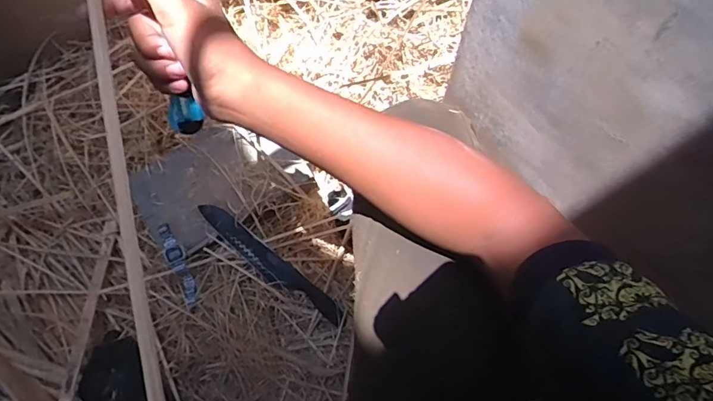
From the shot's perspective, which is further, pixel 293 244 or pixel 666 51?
pixel 293 244

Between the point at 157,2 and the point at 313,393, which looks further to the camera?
the point at 313,393

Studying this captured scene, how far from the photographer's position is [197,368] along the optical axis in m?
0.77

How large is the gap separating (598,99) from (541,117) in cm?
10.5

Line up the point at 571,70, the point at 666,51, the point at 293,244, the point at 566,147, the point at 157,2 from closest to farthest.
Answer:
the point at 157,2 → the point at 666,51 → the point at 571,70 → the point at 566,147 → the point at 293,244

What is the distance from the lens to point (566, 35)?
521mm

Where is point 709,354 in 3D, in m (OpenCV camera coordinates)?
(0.176, 0.077, 0.235)

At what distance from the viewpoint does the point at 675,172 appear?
0.49 metres

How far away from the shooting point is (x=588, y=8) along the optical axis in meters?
0.48

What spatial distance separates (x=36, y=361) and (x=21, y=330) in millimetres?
70

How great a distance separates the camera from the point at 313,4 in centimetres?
95.6

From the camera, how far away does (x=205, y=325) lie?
0.77 meters

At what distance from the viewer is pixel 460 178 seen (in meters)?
0.35

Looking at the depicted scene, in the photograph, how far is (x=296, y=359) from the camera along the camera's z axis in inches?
29.22

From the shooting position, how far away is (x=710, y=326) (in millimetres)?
551

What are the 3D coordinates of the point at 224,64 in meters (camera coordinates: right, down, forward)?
(-0.091, -0.094, 0.326)

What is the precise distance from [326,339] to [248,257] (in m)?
0.18

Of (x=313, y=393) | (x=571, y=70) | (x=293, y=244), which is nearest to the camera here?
(x=571, y=70)

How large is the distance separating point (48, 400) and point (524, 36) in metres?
0.85

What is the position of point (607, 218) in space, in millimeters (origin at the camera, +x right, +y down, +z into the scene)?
(329, 24, 615)

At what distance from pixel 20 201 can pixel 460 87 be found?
79.8cm

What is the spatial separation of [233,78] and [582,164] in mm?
473
